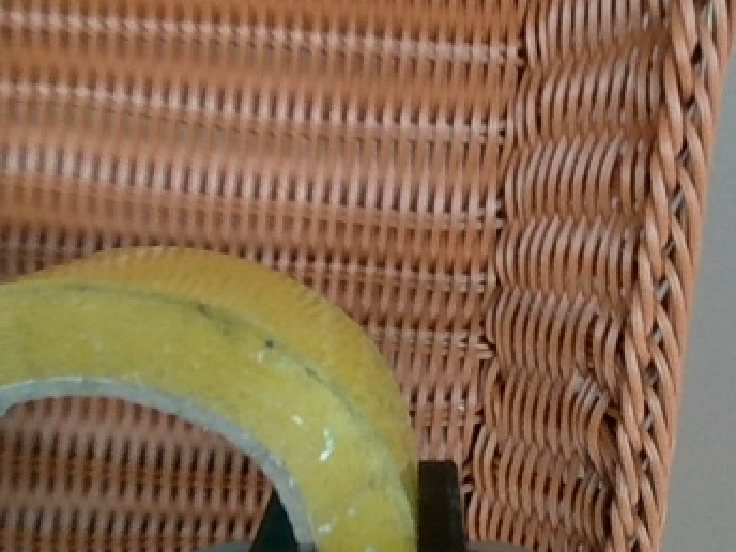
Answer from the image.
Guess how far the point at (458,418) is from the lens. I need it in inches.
Somewhere near 10.0 in.
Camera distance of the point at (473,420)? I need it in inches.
10.0 in from the camera.
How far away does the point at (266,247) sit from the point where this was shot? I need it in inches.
Approximately 9.8 in.
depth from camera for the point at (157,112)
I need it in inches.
Maybe 9.5 in.
